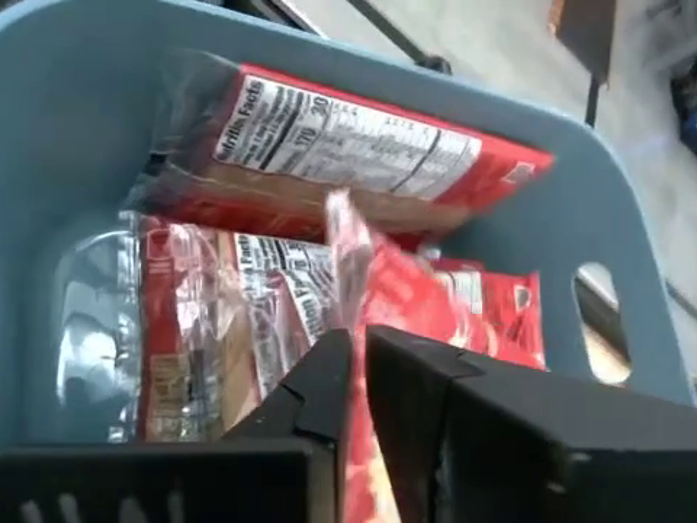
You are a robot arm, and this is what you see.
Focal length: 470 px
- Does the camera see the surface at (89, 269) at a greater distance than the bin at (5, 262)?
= yes
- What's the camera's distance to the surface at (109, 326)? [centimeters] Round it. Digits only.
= 19
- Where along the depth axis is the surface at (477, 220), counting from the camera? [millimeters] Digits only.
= 268
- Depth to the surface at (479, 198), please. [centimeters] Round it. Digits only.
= 23
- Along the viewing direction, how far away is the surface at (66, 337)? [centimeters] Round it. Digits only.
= 18
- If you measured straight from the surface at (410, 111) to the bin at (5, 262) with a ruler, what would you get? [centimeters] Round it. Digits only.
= 15
